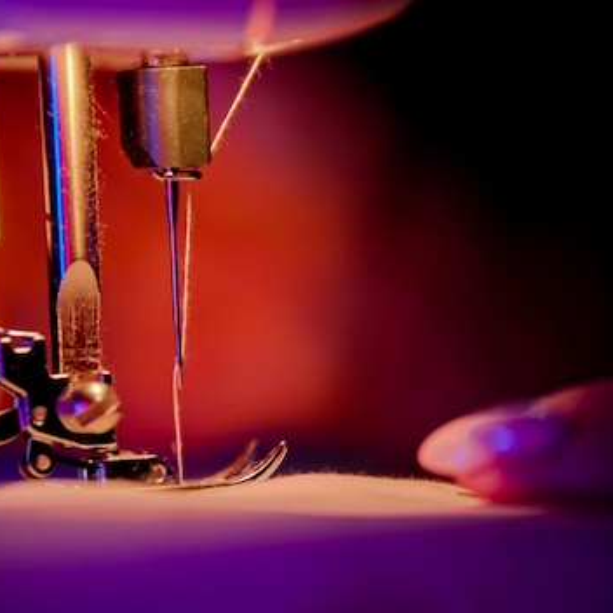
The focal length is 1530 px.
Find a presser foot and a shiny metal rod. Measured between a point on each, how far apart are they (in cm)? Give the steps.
Presser foot: at (65, 418), depth ≈ 17.6 cm
Shiny metal rod: at (68, 180), depth ≈ 18.7 cm
Offset across the image ≈ 2.8 cm
Depth offset = 18.7 - 17.6 = 1.1 cm
Straight-line distance = √(offset across the image² + depth offset²) = √(2.8² + 1.1²) = 3.0 cm
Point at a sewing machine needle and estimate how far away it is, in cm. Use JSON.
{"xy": [175, 263], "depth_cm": 19.8}
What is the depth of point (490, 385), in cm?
21.9
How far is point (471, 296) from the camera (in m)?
0.219
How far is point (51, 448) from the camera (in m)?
0.184
